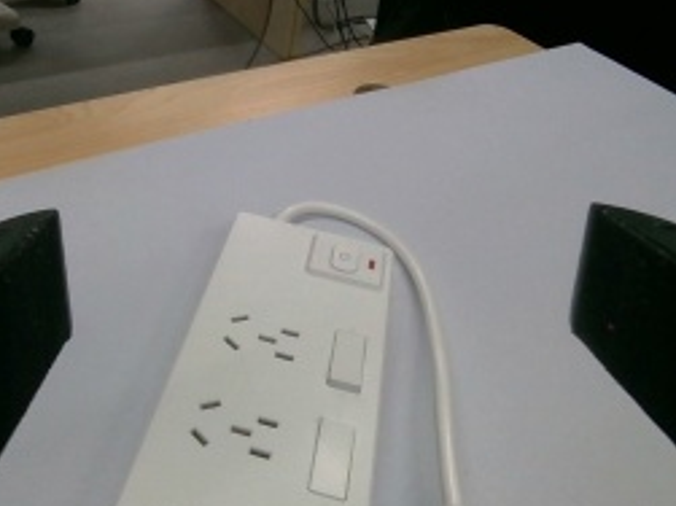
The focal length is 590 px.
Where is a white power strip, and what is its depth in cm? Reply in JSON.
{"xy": [257, 450], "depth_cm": 21.6}
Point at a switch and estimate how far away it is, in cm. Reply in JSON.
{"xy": [335, 434], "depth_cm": 22.4}
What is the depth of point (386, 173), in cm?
39.5
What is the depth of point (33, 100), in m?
1.503
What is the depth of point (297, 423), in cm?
22.6
